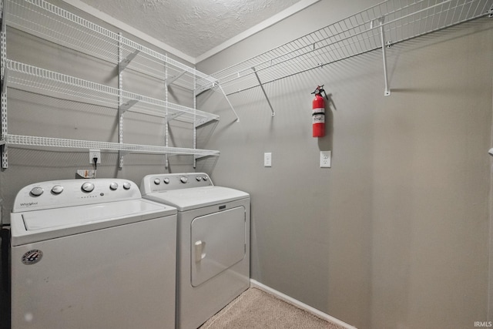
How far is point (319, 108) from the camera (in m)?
1.431
